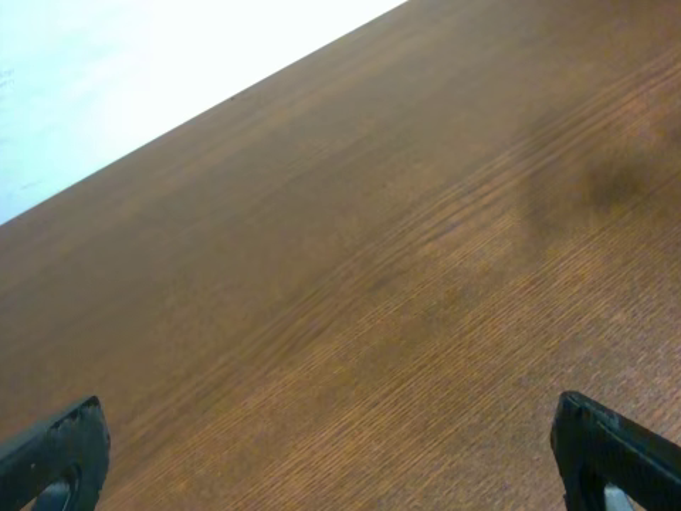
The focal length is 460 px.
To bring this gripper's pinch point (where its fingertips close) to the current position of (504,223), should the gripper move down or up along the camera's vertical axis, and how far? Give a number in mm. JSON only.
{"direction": "up", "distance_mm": 56}

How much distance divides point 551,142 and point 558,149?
0.42 inches

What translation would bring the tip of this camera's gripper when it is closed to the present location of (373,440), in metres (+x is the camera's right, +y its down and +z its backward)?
(0.020, 0.061, -0.141)

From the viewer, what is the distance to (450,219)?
335mm

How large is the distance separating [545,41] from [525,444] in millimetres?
431

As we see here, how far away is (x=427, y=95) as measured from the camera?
46.9 centimetres

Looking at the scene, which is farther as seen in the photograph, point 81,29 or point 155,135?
point 155,135

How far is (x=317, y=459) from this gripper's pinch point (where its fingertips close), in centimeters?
16.0

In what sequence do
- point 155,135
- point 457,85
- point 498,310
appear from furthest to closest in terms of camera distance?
point 155,135, point 457,85, point 498,310

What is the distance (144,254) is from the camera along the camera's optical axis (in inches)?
16.14

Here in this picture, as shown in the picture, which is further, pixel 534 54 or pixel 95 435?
pixel 534 54

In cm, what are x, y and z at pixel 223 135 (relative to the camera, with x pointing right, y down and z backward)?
(-13.6, -13.9, -53.4)

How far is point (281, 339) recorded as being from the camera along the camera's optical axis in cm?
29.9

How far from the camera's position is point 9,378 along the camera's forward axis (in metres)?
0.344

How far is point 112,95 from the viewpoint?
53.9cm

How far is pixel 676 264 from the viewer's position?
0.261 metres

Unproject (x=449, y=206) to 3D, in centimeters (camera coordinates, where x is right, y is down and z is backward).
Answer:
(8.1, -3.6, -34.5)

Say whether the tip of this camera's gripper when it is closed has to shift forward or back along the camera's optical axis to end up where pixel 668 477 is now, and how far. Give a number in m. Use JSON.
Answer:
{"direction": "back", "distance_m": 0.031}

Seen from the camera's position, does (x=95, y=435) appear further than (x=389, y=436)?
No

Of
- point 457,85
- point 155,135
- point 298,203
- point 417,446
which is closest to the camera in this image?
point 417,446

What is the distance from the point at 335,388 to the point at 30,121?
1.566ft

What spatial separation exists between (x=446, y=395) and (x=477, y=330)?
45 mm

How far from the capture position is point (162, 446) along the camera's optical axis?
26.6 cm

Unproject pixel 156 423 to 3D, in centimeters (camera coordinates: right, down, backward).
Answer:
(-11.2, 10.3, -27.9)

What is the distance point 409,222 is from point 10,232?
460 millimetres

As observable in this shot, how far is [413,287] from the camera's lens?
30.1 cm

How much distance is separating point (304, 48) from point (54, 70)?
0.312 meters
